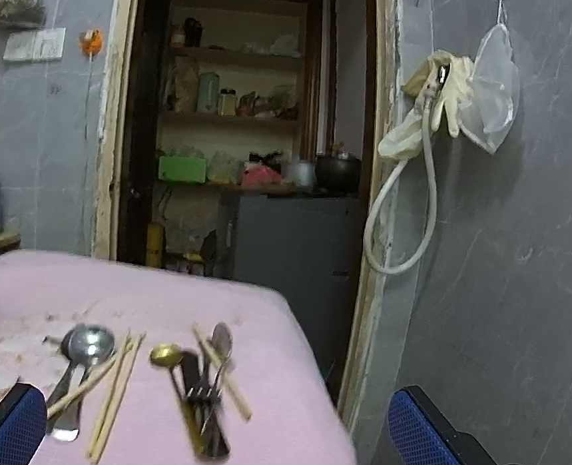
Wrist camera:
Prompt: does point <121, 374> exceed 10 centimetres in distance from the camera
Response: Yes.

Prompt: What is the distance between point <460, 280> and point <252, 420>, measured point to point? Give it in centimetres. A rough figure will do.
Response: Roughly 76 centimetres.

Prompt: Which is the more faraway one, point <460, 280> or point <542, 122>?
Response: Point <460, 280>.

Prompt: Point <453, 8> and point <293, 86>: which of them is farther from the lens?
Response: Point <293, 86>.

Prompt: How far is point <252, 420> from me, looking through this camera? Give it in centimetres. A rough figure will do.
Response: Roughly 26 centimetres.

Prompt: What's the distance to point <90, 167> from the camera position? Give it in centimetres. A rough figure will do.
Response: Roughly 92 centimetres.

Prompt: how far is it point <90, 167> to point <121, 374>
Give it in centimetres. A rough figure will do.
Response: Roughly 77 centimetres.

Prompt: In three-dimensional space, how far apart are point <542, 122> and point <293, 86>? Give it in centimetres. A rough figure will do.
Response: Roughly 186 centimetres.

